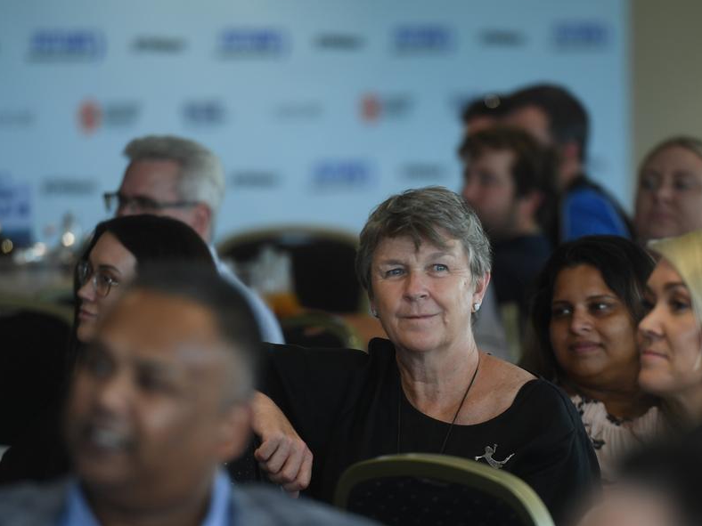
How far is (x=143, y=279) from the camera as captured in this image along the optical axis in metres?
3.23

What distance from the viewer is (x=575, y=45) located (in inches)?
714

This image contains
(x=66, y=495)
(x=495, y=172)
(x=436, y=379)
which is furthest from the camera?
(x=495, y=172)

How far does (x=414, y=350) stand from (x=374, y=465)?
61.7 inches

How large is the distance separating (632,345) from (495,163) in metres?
4.88

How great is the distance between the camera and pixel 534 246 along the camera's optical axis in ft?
34.7

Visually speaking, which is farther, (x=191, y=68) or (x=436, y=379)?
(x=191, y=68)

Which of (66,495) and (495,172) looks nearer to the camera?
(66,495)

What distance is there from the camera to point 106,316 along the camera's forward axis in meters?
3.16

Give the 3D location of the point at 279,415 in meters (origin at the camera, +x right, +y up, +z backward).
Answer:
(-0.15, -0.32, -5.64)

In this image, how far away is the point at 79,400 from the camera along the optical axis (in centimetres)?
304

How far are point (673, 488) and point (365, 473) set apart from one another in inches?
68.2

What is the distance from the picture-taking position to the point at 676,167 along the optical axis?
10.5 m

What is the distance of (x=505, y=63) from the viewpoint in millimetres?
18118

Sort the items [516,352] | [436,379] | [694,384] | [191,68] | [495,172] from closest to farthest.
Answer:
[694,384], [436,379], [516,352], [495,172], [191,68]

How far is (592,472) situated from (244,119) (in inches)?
492

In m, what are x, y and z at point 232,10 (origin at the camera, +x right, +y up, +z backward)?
(-0.79, 1.68, -17.87)

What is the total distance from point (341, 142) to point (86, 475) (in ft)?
49.2

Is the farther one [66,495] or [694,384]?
[694,384]

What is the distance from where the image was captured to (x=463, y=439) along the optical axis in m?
5.65

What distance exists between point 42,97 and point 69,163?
1.52 feet

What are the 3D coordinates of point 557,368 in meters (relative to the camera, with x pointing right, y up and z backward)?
(0.53, -0.27, -6.89)

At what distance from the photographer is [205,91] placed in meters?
17.9
